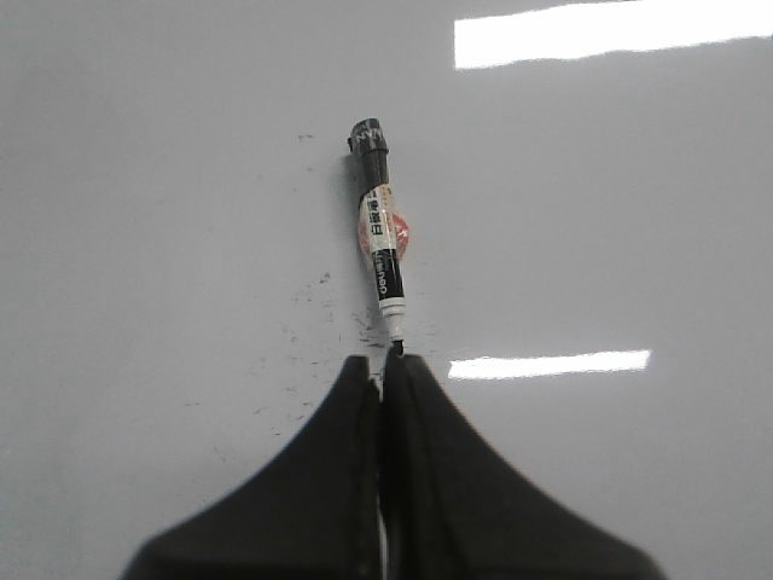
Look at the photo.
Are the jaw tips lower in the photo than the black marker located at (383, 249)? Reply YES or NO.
YES
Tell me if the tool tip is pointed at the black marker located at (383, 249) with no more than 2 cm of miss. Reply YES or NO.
NO
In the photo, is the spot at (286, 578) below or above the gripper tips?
below
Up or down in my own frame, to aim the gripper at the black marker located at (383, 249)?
down
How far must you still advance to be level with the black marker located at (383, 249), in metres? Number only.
0.214
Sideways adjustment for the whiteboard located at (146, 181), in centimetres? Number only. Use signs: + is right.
-14.5
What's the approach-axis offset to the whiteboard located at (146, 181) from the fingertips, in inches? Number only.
10.6
